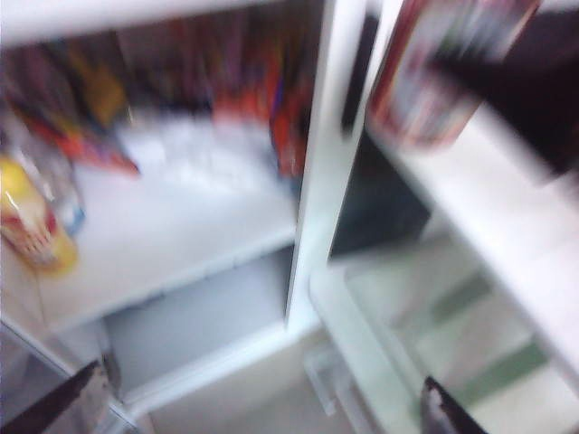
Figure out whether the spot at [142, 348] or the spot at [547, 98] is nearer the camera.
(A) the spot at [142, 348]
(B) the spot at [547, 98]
B
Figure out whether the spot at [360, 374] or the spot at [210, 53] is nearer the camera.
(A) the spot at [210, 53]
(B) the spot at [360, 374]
B
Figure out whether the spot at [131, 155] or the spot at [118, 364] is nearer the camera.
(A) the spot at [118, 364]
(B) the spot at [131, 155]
B
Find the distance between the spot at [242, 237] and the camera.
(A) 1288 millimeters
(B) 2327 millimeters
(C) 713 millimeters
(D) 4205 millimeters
C
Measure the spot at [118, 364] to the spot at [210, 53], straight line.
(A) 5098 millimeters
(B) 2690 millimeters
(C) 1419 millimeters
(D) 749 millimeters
D
